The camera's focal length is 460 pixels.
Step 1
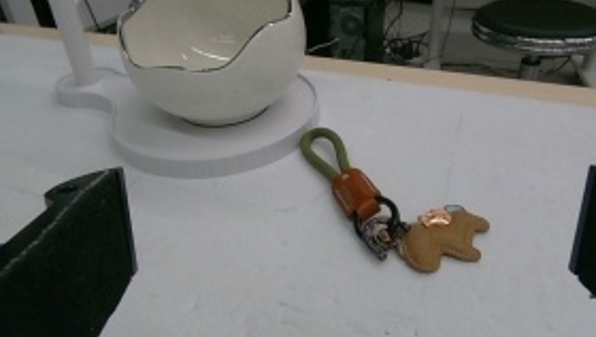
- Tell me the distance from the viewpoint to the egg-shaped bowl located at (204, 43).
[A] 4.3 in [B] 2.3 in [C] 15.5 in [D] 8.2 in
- [C]
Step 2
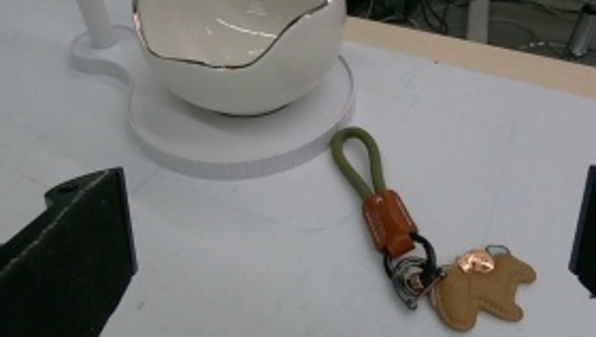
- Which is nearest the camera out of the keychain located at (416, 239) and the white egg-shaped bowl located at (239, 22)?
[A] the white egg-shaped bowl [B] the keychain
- [B]
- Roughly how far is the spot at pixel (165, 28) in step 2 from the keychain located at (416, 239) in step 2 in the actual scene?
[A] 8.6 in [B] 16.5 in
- [A]
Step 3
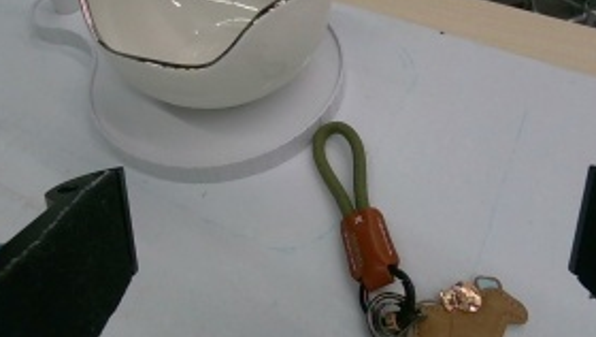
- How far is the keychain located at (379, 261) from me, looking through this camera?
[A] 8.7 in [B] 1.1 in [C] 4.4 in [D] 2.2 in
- [A]
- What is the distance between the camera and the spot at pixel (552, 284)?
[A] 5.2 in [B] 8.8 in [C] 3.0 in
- [B]
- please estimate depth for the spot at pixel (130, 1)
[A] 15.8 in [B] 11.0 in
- [B]
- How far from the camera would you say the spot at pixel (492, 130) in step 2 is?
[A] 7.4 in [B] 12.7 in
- [B]
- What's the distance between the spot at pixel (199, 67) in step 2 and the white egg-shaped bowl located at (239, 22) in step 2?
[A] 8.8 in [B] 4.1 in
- [B]
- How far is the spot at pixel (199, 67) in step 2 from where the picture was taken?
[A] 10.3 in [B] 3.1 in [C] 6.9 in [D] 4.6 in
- [A]
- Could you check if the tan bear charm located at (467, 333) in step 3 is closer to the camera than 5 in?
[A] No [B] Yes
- [A]
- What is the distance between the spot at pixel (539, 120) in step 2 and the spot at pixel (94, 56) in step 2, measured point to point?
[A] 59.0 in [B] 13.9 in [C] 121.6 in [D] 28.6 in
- [B]
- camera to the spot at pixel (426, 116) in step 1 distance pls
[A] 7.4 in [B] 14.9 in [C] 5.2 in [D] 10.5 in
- [B]
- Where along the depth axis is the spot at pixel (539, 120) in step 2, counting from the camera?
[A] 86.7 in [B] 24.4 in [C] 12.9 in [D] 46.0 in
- [C]
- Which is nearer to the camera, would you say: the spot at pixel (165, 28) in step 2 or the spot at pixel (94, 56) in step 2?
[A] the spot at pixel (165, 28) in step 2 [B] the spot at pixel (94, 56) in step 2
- [A]
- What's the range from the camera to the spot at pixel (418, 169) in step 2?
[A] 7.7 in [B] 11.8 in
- [B]
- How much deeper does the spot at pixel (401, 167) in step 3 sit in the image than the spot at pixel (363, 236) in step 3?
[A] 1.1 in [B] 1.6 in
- [B]
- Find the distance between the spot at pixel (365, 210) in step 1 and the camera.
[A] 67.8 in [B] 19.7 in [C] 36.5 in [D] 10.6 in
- [D]
